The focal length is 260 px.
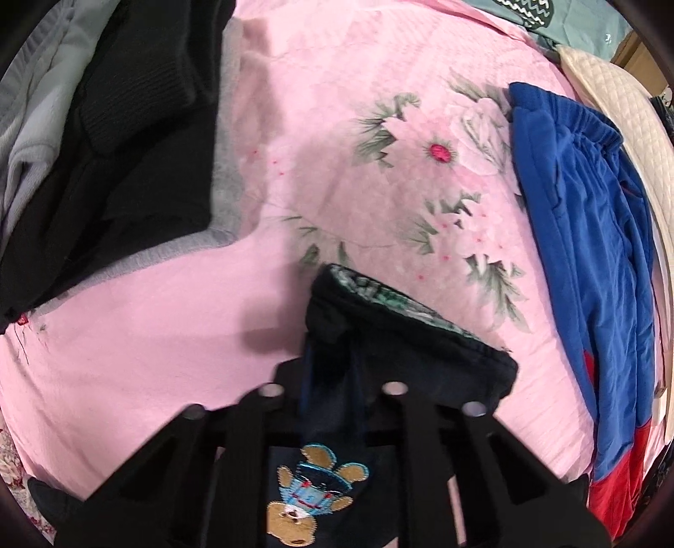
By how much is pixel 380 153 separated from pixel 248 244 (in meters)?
0.082

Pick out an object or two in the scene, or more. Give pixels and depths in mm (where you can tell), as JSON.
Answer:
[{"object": "waistband", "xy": [405, 321], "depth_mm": 98}, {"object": "blue garment", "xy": [581, 235]}]

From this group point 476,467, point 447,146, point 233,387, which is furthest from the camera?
point 447,146

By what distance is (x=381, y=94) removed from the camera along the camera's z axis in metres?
0.129

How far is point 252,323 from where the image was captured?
111 millimetres

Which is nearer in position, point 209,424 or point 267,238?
point 209,424

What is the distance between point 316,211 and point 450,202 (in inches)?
2.74

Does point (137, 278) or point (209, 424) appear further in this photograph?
point (137, 278)

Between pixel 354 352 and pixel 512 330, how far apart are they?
9.2 cm

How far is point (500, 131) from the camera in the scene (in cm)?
13.3

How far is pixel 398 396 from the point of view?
0.067 metres

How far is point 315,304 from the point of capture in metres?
0.104

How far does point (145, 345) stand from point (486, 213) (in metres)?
0.198

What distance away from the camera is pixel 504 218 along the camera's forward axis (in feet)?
0.407

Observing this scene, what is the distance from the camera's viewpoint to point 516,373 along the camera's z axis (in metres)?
0.105

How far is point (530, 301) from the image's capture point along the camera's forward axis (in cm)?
11.7

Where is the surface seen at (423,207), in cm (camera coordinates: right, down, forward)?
(4.5, -3.4, 12.2)

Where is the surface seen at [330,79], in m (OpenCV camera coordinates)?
(-0.003, -0.122, 0.128)
